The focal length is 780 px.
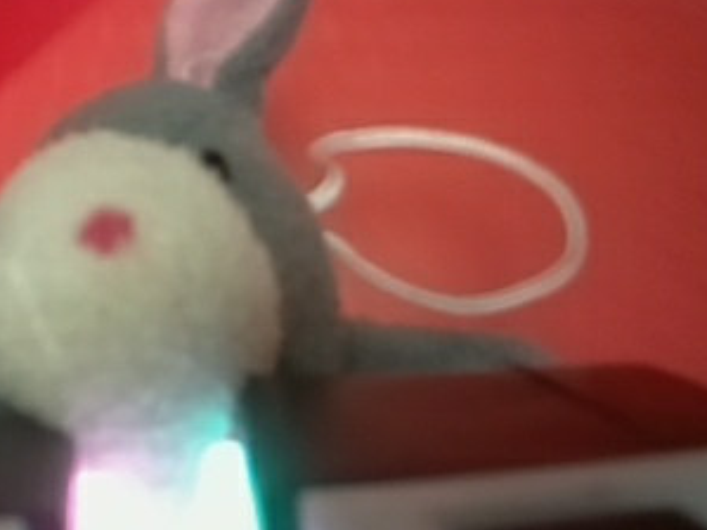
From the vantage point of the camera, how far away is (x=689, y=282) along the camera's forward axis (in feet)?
0.440

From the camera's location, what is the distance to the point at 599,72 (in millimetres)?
138

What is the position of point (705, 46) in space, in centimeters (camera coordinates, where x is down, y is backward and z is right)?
(-3.7, -14.2, 5.9)

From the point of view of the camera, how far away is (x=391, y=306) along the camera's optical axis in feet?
0.413

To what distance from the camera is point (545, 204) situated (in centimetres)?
13.3

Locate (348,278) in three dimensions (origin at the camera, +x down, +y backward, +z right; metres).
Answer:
(0.002, -0.126, 0.000)

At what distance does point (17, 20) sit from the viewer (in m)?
0.116

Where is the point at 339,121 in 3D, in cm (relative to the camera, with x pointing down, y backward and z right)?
(-2.3, -13.0, -0.2)

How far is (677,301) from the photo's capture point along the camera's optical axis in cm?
13.3

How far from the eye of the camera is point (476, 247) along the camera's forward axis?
0.427 feet

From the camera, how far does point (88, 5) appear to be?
12.6 cm

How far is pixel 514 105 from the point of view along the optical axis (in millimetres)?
135
